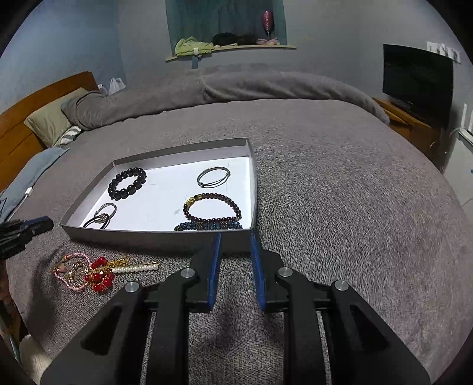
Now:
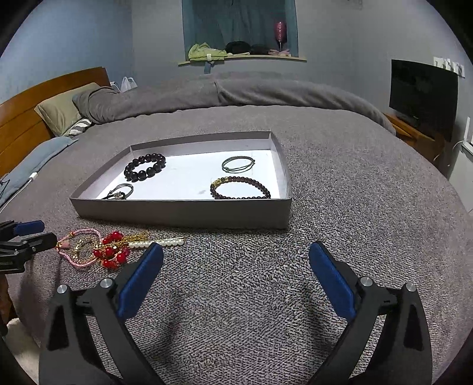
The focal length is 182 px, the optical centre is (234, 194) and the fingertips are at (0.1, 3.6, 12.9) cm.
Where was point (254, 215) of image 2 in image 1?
[219, 243]
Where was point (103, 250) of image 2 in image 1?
[91, 276]
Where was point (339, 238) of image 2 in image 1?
[308, 262]
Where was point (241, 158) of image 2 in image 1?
[218, 169]
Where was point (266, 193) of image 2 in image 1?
[237, 211]
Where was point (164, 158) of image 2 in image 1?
[144, 172]
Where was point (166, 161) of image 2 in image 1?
[147, 176]
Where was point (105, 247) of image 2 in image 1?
[94, 273]
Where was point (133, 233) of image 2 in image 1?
[116, 257]
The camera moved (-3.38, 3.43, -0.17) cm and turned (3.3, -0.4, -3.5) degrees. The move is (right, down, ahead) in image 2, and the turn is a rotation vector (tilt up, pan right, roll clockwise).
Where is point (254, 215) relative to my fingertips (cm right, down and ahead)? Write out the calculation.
Match in image 1: (219, 243)
Lens distortion: small
Corrected for the turn = (219, 243) rotated by (-3.3, 0.4, 3.5) degrees = (217, 253)
Parallax in y = 253 - 215 = 38 px
Pixels from centre = 253 - 194 = 59 px
Depth = (focal length × move down - pixels from centre × move ahead) / parallax = (182 × 3.43 - 59 × (-0.17)) / 38 = (624.26 - (-10.03)) / 38 = 634.29 / 38 = 16.7 cm
Right of the camera = (x - centre x) × depth / focal length = (254 - 234) × 16.7 / 182 = 1.8 cm
Down from the camera = (y - centre y) × depth / focal length = (215 - 194) × 16.7 / 182 = 1.9 cm
Offset = (right, down, depth) - fingertips = (1.8, 1.9, 16.7) - (0.1, 3.6, 12.9) = (1.7, -1.7, 3.8) cm
Between the fingers? no
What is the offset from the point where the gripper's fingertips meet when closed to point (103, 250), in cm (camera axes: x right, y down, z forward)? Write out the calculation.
Match in image 1: (91, 276)
Lens distortion: too large to triangulate
Depth ≈ 13.8 cm
Right of the camera ≈ -12.8 cm
Down from the camera ≈ 5.5 cm
Offset = (right, down, depth) - fingertips = (-12.8, 5.5, 13.8) - (0.1, 3.6, 12.9) = (-12.9, 1.9, 0.9) cm
Between the fingers? no
